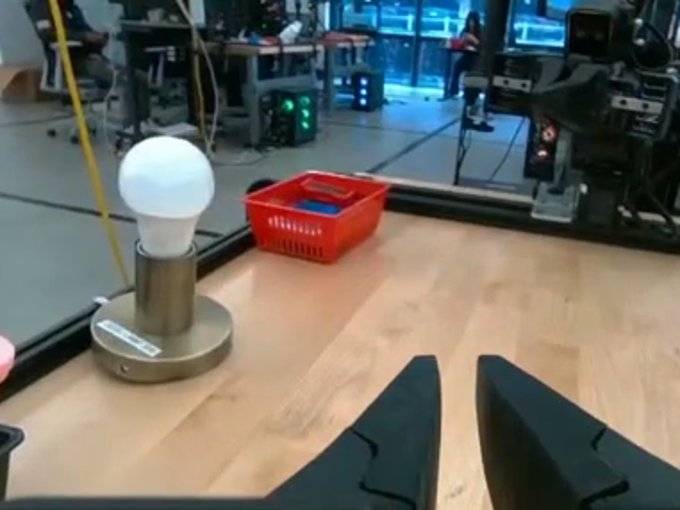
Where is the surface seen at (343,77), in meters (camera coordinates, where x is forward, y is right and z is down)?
(4.710, 0.042, -1.424)

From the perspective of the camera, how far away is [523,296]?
538 millimetres

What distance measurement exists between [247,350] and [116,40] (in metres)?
4.028

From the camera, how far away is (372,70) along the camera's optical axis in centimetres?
459.5

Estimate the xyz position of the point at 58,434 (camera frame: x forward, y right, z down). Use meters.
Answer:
(0.353, -0.164, 0.106)

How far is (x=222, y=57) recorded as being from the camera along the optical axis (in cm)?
412.6

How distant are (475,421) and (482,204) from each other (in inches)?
17.86

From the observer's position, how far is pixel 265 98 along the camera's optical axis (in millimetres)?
4194

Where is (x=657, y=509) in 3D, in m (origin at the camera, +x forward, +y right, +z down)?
(0.044, 0.026, 0.021)

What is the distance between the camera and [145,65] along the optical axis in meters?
4.056

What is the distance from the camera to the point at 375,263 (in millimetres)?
611

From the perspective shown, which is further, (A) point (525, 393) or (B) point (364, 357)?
(B) point (364, 357)

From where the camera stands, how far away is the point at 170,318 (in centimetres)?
41.5

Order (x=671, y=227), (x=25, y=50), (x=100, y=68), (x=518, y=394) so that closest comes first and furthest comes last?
(x=518, y=394), (x=671, y=227), (x=100, y=68), (x=25, y=50)

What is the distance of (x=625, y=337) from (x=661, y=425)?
0.122 m

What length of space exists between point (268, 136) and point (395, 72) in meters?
1.184

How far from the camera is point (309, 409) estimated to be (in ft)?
1.236

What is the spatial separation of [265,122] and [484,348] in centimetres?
398.5

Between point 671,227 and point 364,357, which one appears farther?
point 671,227

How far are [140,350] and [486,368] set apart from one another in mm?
344

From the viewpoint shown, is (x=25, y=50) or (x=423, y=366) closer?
(x=423, y=366)

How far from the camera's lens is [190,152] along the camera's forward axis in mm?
387

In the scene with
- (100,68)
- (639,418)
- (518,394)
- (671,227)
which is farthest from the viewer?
(100,68)
